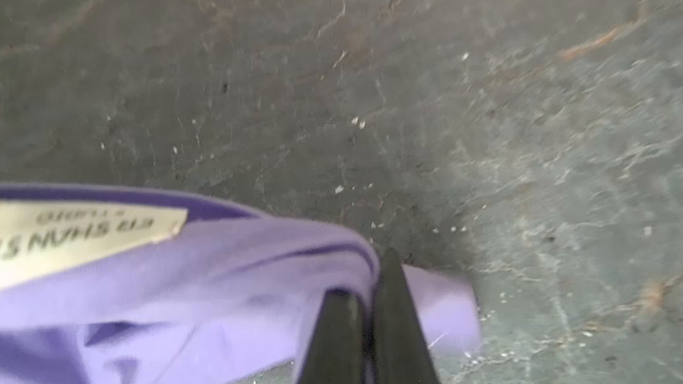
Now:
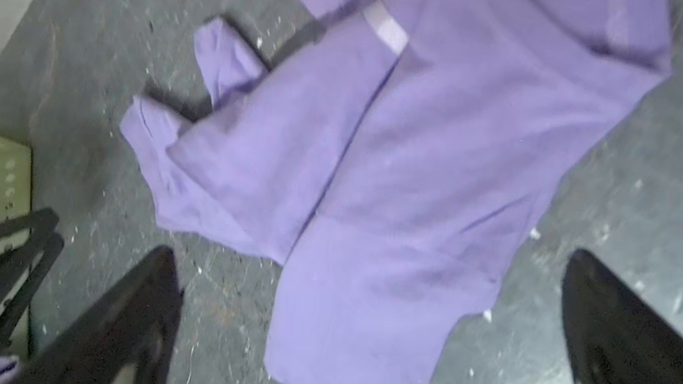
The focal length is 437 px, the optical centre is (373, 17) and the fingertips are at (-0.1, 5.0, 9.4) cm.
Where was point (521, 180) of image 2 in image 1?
out of view
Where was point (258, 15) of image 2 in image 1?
[350, 166]
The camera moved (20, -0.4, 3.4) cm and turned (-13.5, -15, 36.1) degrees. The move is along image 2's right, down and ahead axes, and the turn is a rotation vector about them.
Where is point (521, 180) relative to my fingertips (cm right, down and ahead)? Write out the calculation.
Match in image 1: out of view, so can't triangulate
Depth ≈ 20.7 cm
Right of the camera ≈ 7.1 cm
Down from the camera ≈ 7.2 cm
Offset = (right, down, depth) - fingertips = (7.1, 7.2, 20.7) - (-0.1, 5.0, 9.4) = (7.2, 2.2, 11.3) cm
Is that point where the fingertips would close? no
